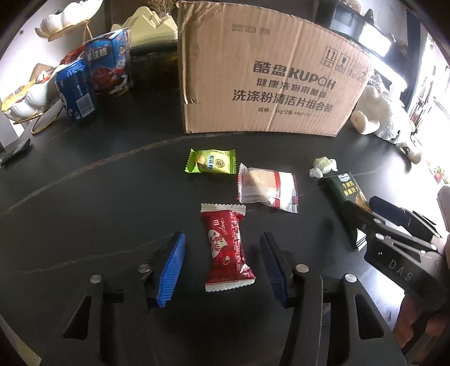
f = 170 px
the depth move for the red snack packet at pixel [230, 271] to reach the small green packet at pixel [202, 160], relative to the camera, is farther
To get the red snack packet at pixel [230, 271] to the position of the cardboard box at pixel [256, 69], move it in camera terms 2.7 cm right, 16.8 cm up and 2.3 cm forward.
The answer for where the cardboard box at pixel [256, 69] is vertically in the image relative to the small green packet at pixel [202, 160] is up.
